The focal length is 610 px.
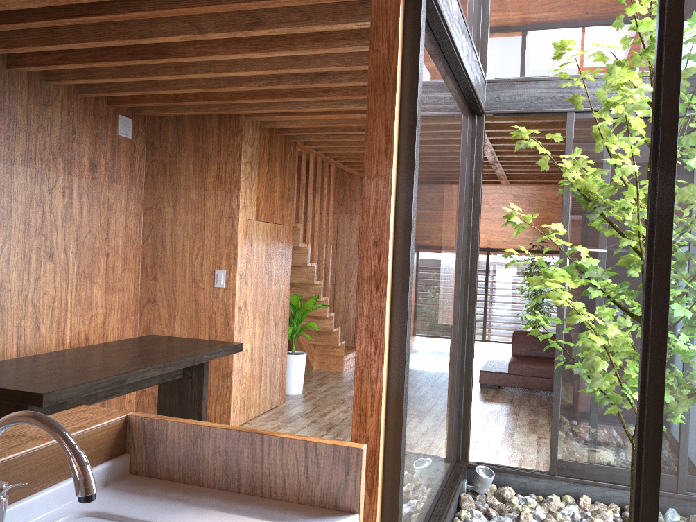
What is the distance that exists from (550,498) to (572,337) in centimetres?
99

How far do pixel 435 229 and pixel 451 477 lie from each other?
169cm

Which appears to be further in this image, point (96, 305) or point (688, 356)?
point (96, 305)

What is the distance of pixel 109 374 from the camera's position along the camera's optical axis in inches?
113

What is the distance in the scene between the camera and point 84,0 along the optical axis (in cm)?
248

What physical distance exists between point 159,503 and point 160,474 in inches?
5.5

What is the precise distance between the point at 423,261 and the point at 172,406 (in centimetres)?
223

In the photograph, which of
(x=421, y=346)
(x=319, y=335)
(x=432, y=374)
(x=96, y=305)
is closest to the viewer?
(x=421, y=346)

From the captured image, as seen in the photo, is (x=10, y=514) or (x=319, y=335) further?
(x=319, y=335)

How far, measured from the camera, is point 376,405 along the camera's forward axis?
2011 millimetres

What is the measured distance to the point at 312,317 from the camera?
663 centimetres

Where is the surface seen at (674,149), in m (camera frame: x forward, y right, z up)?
(1.76, 0.94, 0.32)

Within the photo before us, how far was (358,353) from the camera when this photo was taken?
203cm

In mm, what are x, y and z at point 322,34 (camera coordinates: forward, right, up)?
(2927, -120, 1077)

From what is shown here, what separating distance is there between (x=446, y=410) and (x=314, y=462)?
2.33 m

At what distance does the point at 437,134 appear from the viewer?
2782 mm

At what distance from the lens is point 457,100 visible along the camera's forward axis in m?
3.30

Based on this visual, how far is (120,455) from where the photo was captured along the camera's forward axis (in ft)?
4.53

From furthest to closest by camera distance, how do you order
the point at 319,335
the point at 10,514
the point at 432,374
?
the point at 319,335 → the point at 432,374 → the point at 10,514

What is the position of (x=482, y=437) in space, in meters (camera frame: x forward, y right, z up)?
(4.61, 1.01, -1.33)

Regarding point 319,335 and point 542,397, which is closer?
point 542,397

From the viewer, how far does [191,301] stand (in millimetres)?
4607

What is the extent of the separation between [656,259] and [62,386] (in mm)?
2310
